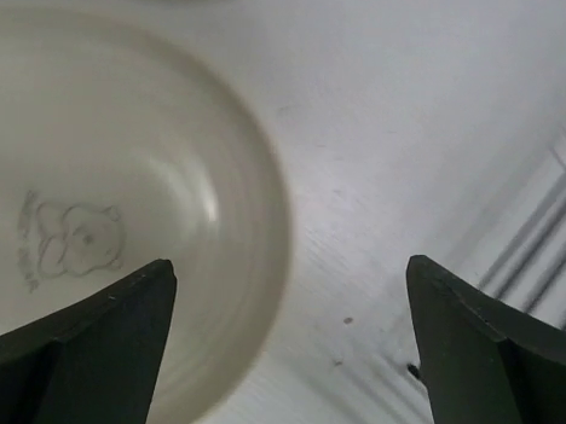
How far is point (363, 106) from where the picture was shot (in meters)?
0.275

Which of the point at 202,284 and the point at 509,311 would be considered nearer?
the point at 509,311

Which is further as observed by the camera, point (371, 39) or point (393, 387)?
point (393, 387)

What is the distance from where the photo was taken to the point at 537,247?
325 mm

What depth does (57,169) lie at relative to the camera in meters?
0.224

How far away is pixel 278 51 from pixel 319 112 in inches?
1.58

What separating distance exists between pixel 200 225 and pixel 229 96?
6.5 cm

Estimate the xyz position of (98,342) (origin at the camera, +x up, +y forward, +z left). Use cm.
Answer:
(-2.6, 9.8, 3.7)

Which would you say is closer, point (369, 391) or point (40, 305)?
point (40, 305)

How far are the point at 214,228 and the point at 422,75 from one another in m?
0.157

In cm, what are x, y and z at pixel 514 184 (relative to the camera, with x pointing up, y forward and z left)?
(1.9, 31.5, -15.7)

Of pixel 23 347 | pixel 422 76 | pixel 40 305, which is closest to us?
pixel 23 347

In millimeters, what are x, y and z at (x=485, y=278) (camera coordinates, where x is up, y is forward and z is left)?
(-45, 313, -135)

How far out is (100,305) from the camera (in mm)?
106

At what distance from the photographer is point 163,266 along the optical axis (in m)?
0.141

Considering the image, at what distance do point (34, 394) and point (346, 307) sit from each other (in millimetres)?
221

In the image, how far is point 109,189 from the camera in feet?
0.755

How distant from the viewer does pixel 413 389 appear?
302 millimetres

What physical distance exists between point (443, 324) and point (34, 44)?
0.693ft

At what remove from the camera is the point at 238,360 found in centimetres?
23.9

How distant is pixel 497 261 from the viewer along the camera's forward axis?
315 millimetres

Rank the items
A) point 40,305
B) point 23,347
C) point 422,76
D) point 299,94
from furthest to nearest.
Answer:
1. point 422,76
2. point 299,94
3. point 40,305
4. point 23,347

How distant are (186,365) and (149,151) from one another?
0.108 meters
